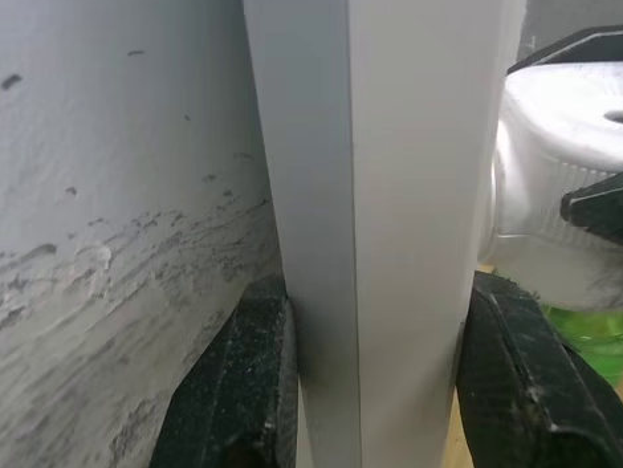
For the spot at pixel <464, 252> versus the spot at pixel <396, 430>, closer to the camera is the spot at pixel <464, 252>.
The spot at pixel <97, 281> and the spot at pixel <367, 118> differ in depth, and the closer of them is the spot at pixel <367, 118>.
The distance between the camera and the spot at pixel <448, 296> comes out to 7.6 centimeters.
From where the picture was taken, the spot at pixel <420, 68> is about 6.0 centimeters away.
The spot at pixel <102, 294> appears at a camera distance of 8.5 centimeters.
The Euclidean distance from the spot at pixel <367, 118> to the spot at pixel <97, 281> measures 5.0 centimeters.
